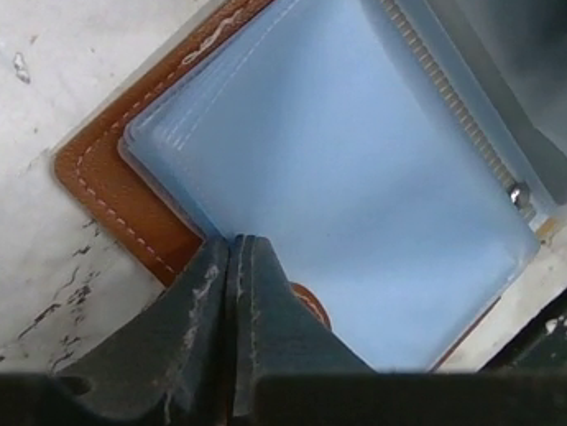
Seen from the camera, the spot at x=22, y=224 lies at a depth of 13.9 centimeters.
Of the spot at x=106, y=122 and the spot at x=176, y=329, the lower depth value goes to the spot at x=176, y=329.
The spot at x=260, y=227 has a depth from the camera of 15.1 centimeters.
Looking through the camera, the spot at x=40, y=324 is about 14.5 centimeters away.
From where the picture was taken, the spot at x=242, y=119 is about 14.4 centimeters away.
The picture puts the spot at x=472, y=71 at a depth of 16.6 centimeters.
Between the spot at x=22, y=224 and the spot at x=260, y=227, the distance is 4.8 centimeters.
